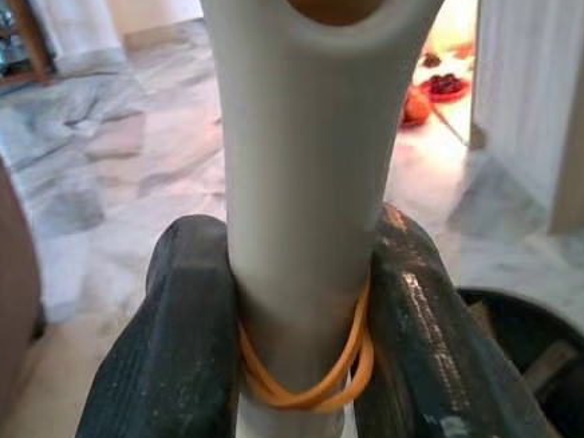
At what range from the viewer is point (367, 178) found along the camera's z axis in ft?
0.22

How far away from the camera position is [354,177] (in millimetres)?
65

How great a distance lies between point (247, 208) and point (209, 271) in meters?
0.01

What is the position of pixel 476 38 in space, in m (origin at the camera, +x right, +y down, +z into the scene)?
(0.459, -0.454, 1.401)

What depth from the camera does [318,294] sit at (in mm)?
72

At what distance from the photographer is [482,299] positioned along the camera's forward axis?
2.487ft

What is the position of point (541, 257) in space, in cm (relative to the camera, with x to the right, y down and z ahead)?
(52.8, 8.2, 120.8)

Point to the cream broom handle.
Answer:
(308, 90)

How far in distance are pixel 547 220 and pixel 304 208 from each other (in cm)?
131.6

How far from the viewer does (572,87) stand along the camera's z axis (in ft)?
3.45

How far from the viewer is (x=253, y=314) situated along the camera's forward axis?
76 millimetres

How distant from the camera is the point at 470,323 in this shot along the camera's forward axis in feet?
0.24

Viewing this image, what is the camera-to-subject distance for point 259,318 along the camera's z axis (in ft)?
0.25
